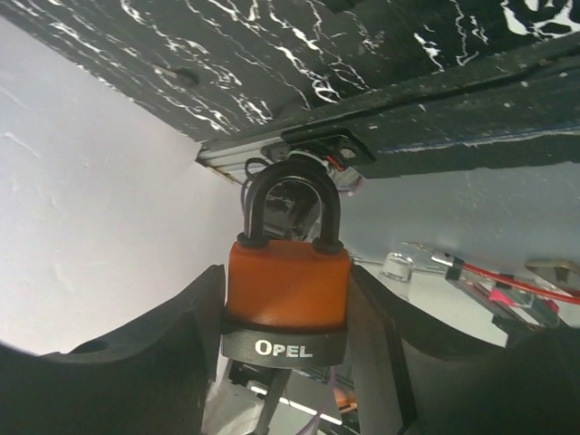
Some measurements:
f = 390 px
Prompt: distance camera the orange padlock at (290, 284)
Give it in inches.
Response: It's about 5.3 in away.

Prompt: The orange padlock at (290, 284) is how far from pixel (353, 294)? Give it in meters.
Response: It's about 0.025 m.

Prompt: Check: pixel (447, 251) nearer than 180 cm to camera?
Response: Yes

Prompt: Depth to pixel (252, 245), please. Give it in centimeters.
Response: 14.0 cm, roughly.

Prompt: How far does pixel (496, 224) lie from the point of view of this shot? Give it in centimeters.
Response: It's roughly 56.7 cm from the lens.

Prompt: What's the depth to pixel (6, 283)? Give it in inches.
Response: 24.5 in.

